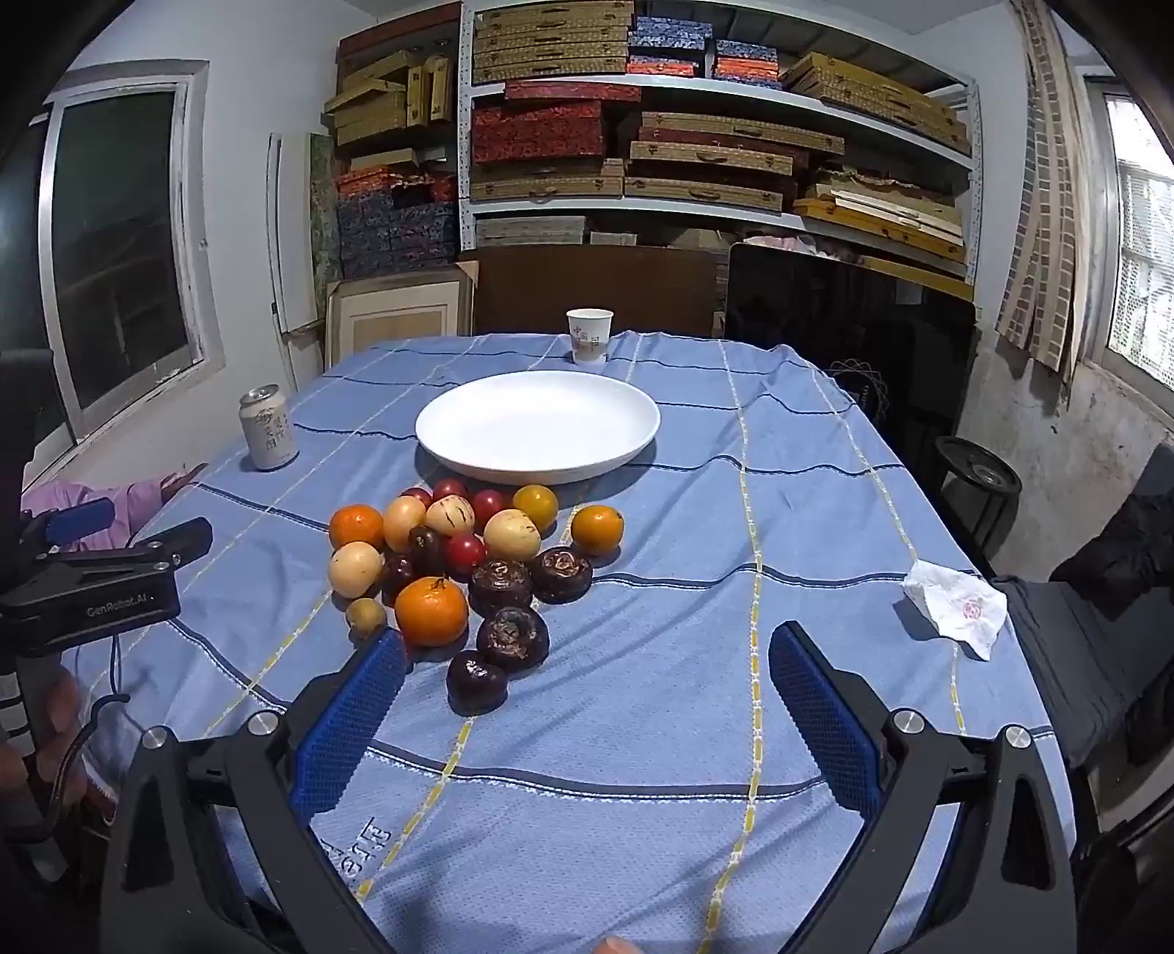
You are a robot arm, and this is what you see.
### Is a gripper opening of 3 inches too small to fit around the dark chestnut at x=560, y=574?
No.

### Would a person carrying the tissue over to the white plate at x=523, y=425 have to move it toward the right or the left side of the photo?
Left.

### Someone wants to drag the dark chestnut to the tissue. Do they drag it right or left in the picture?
Right.

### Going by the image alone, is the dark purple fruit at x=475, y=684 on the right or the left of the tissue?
Left.

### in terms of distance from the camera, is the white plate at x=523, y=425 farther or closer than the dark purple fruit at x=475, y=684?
Farther.

